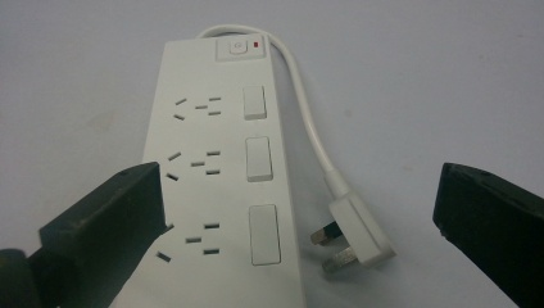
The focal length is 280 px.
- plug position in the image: <356, 238>
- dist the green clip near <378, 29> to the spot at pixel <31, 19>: no green clip visible
